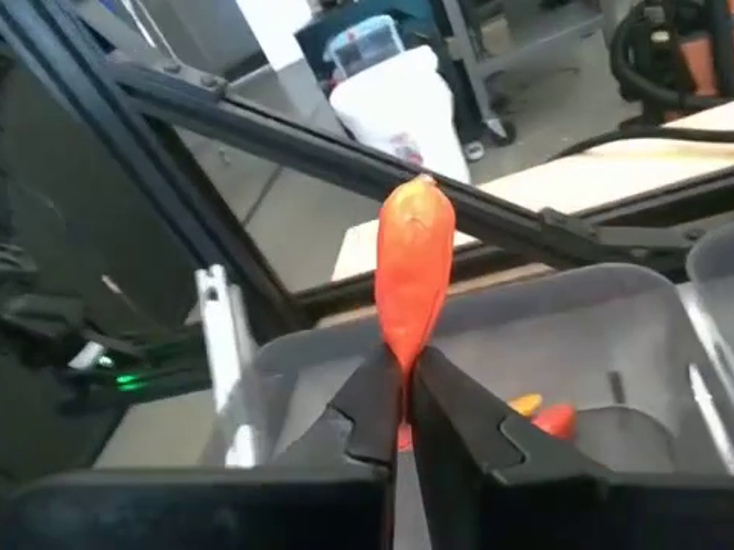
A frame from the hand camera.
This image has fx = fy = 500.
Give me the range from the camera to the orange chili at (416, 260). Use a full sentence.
From where the picture was taken, the orange chili at (416, 260) is about 0.099 m away.
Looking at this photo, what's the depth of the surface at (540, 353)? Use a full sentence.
The surface at (540, 353) has a depth from the camera of 0.280 m.
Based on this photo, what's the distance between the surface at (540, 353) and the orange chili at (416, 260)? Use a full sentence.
In the real scene, the surface at (540, 353) and the orange chili at (416, 260) are separated by 0.207 m, point to point.
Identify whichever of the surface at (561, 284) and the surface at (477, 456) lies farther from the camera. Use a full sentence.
Of the surface at (561, 284) and the surface at (477, 456), the more remote from the camera is the surface at (561, 284).
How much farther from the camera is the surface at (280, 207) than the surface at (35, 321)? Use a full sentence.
Behind the surface at (35, 321), at a greater camera distance, sits the surface at (280, 207), by 2.511 m.
